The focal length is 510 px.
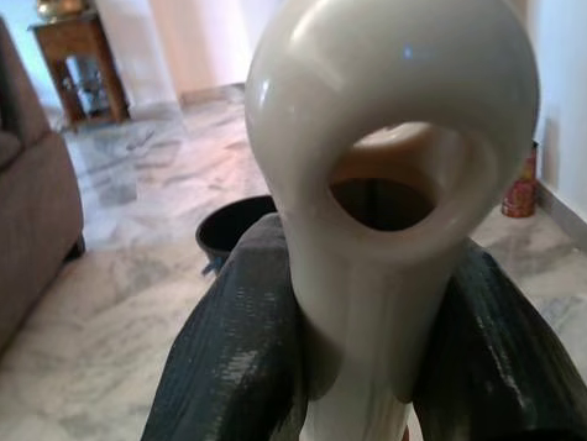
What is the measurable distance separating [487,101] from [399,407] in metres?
0.051

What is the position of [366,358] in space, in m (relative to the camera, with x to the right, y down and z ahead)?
(0.010, 0.019, 0.070)

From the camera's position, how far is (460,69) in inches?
2.74

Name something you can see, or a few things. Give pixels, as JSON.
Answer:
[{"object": "broom handle", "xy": [394, 148]}]

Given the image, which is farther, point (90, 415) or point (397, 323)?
point (90, 415)

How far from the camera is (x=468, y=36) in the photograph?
0.225ft

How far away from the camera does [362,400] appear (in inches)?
3.01

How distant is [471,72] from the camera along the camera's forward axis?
0.070m

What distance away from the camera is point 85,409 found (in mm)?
1170

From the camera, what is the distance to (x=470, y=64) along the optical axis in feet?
0.229

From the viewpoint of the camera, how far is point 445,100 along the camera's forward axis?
0.073m

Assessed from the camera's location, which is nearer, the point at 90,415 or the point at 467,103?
the point at 467,103

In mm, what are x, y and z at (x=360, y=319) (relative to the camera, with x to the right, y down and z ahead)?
(8, 12, 64)

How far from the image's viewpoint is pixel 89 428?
1.123 meters

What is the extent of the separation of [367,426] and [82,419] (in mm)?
1232

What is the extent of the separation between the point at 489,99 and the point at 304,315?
0.042 m

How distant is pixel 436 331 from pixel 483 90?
0.118 feet
